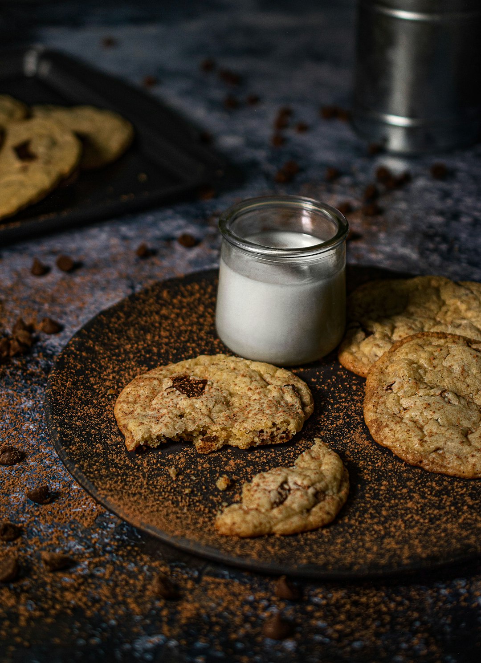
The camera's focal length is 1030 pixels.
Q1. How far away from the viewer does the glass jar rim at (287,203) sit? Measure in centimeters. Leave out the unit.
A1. 56.4

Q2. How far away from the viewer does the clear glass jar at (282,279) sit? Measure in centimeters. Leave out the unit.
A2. 51.9

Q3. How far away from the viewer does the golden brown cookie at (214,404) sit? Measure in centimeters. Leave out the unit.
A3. 49.8

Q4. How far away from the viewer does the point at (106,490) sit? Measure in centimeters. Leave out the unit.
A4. 46.6

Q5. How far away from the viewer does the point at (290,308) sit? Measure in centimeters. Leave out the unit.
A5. 52.4

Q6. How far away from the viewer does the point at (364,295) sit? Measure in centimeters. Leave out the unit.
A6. 58.0

